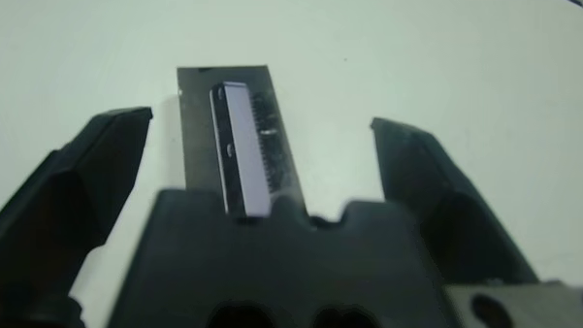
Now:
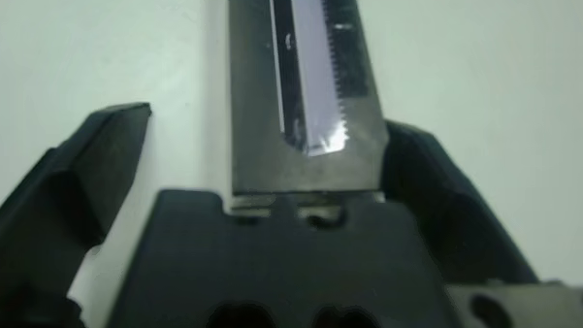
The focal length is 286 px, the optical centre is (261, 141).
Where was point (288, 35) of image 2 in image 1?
[229, 145]
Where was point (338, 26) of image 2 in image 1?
[266, 132]
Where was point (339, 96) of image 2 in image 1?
[270, 191]
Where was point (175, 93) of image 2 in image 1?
[143, 193]
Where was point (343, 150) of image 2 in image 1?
hidden
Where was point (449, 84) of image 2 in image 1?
[366, 157]
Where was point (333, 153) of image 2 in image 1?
hidden
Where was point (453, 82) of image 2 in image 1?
[370, 155]
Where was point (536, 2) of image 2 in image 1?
[438, 75]
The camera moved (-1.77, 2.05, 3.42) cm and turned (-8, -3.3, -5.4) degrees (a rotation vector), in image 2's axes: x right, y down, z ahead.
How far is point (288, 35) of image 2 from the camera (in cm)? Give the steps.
Match in image 1: (229, 145)
Lens distortion: small
Without the rotation = (229, 145) rotated by (8, 3.3, 5.4) degrees = (247, 103)
Shift in y = 103 - 35 = 68 px
Pixels from centre = 103 - 141 = -38 px
Depth = (focal length * move down - pixels from centre * move ahead) / shift = (286 * 2.05 - (-38) * 3.42) / 68 = (586.3 - (-129.96)) / 68 = 716.26 / 68 = 10.5 cm
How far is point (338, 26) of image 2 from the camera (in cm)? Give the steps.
Match in image 1: (266, 132)
Lens distortion: small
Without the rotation = (266, 132) rotated by (8, 3.3, 5.4) degrees = (285, 93)
Shift in y = 93 - 26 = 67 px
Pixels from centre = 93 - 141 = -48 px
Depth = (focal length * move down - pixels from centre * move ahead) / shift = (286 * 2.05 - (-48) * 3.42) / 67 = (586.3 - (-164.16)) / 67 = 750.46 / 67 = 11.2 cm
